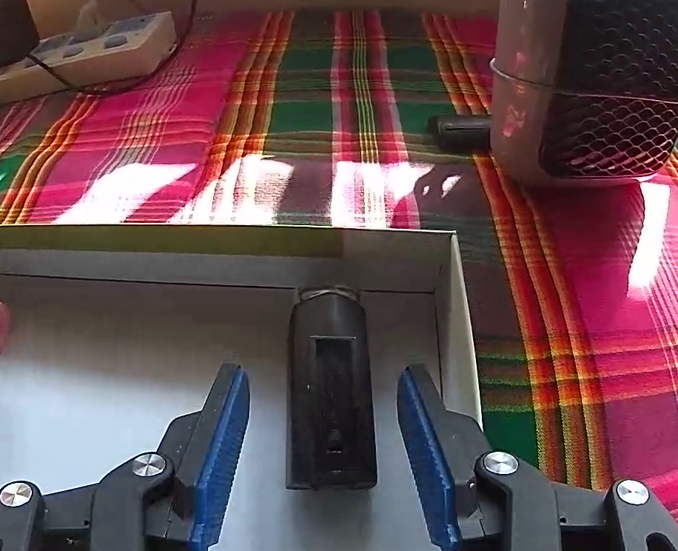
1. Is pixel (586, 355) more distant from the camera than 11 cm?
Yes
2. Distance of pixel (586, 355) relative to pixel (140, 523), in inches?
~6.4 in
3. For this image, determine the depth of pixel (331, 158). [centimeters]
~22.8 cm
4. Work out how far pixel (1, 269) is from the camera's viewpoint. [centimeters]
~17.7 cm
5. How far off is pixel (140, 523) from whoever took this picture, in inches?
~2.4 in
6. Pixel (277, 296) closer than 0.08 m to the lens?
No
